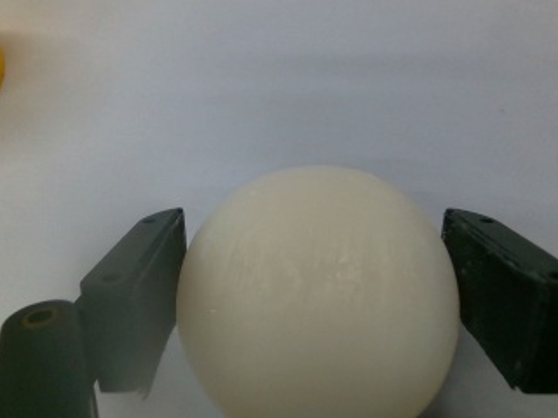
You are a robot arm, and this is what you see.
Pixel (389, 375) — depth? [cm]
6.7 cm
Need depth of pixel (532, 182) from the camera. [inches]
4.9 in
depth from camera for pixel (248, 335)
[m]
0.070 m
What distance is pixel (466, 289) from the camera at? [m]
0.086 m
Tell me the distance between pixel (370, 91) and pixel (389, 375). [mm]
110 mm
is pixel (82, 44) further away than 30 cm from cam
nope
